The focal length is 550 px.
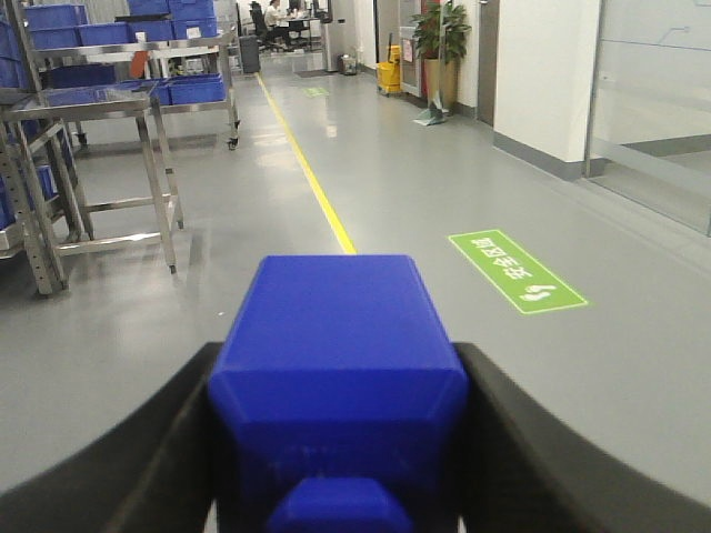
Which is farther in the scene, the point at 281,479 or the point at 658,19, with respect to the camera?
the point at 658,19

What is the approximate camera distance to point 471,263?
7.825 ft

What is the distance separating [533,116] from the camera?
3559 mm

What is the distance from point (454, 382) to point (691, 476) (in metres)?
1.537

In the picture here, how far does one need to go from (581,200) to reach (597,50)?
84.3 centimetres

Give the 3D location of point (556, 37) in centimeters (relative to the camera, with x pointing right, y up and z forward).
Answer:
(122.6, 119.4, 322.3)

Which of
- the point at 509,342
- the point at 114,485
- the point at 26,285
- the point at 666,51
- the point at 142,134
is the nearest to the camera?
the point at 114,485

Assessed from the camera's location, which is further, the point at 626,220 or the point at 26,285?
the point at 626,220

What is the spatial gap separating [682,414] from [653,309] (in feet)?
1.889

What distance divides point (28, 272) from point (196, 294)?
893mm

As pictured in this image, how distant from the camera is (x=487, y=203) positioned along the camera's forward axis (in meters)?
3.043

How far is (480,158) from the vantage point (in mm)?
3870

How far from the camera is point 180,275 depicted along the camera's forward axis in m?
2.447

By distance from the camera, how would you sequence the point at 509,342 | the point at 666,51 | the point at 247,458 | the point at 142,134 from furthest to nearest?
the point at 666,51, the point at 142,134, the point at 509,342, the point at 247,458

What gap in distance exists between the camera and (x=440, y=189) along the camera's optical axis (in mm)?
3305

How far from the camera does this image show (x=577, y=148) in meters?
3.282

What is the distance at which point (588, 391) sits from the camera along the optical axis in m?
1.597

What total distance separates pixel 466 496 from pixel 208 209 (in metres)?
3.238

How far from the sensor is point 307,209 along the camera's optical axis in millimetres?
3130

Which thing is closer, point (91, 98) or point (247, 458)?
point (247, 458)

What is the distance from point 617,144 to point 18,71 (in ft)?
9.808

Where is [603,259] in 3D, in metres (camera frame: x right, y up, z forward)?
(1.103, -0.073, 2.363)

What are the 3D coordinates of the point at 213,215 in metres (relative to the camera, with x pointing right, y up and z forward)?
(-0.744, 0.149, 3.117)
